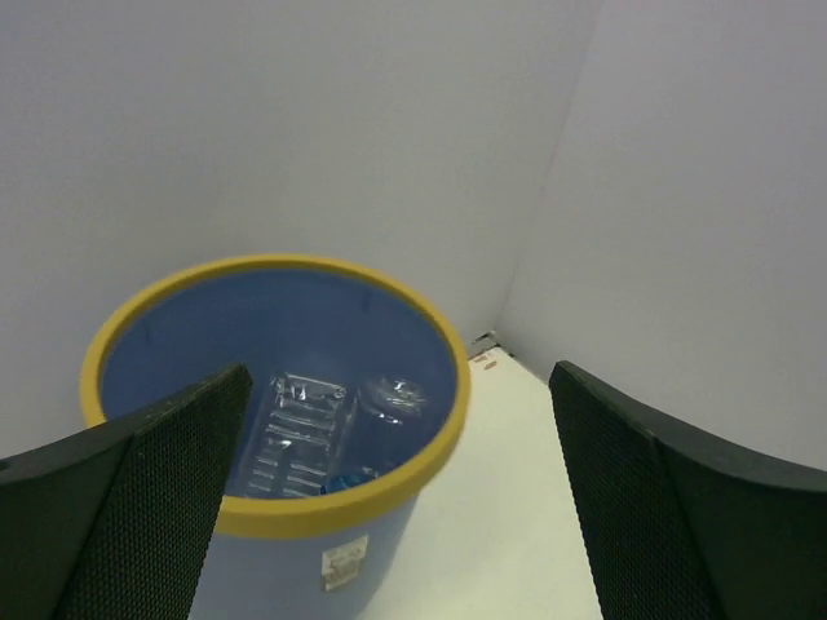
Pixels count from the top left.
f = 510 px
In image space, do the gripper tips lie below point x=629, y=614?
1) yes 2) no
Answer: 2
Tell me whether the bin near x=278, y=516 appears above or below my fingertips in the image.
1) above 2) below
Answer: 2
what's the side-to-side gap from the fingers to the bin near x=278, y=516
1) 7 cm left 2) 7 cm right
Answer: 1
